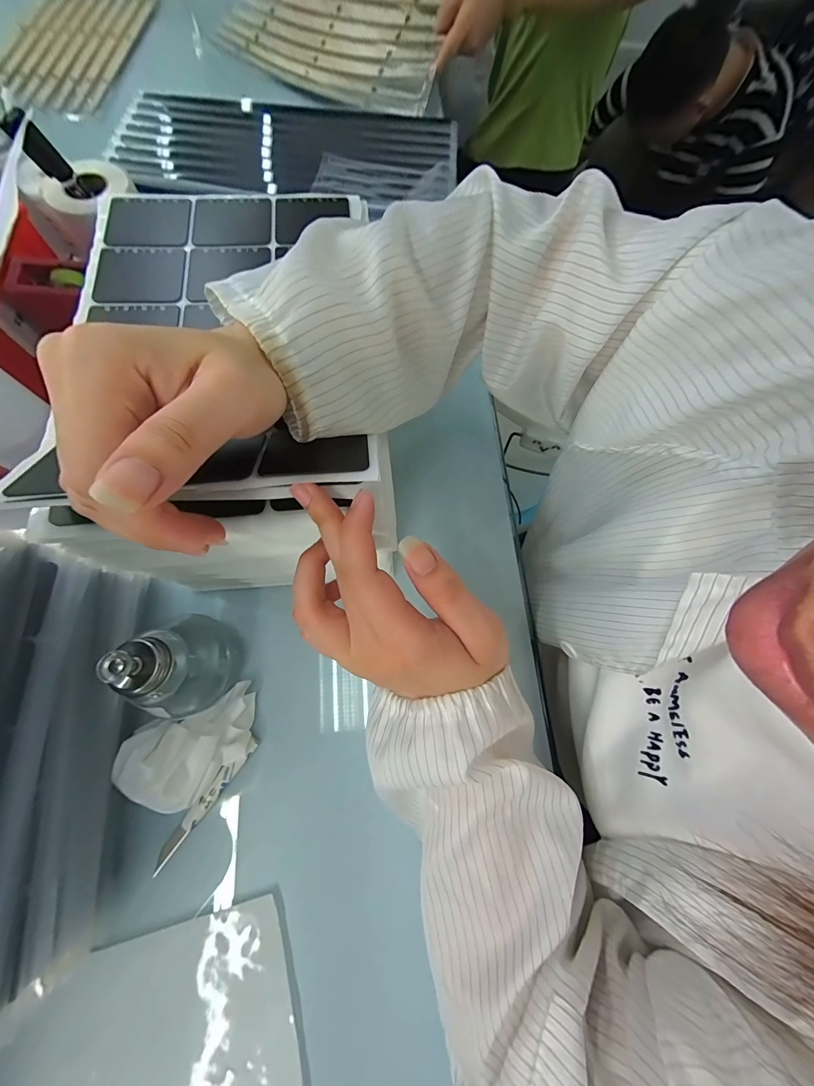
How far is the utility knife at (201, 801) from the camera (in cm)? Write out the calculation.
Edges: (255, 740), (152, 876)
Actual size parallel to the image plane ≈ 13.7 cm
Apparent size = √((255 − 152)² + (876 − 740)²) = 171 px
Focal length ≈ 360 px
Distance = focal length × actual size / apparent size = 360 × 13.7 / 171 = 28.8 cm
